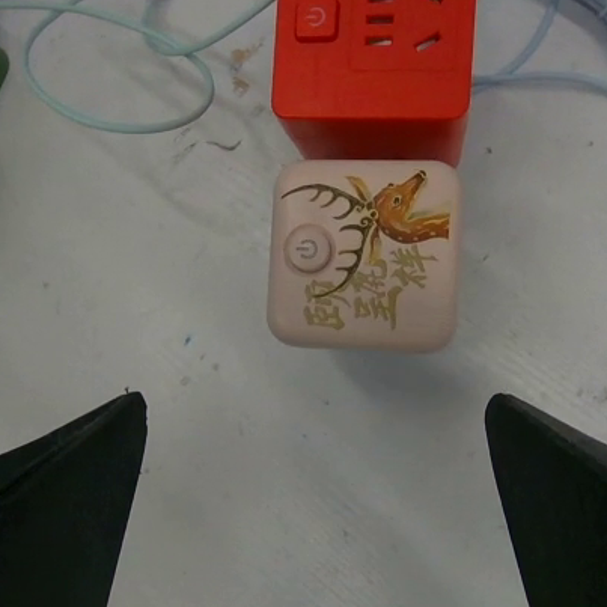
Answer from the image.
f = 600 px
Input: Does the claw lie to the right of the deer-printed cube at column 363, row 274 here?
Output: no
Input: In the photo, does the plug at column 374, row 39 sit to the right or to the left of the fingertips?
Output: right
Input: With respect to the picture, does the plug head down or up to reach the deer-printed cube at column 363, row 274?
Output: down
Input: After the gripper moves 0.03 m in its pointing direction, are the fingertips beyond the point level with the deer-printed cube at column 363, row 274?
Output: no
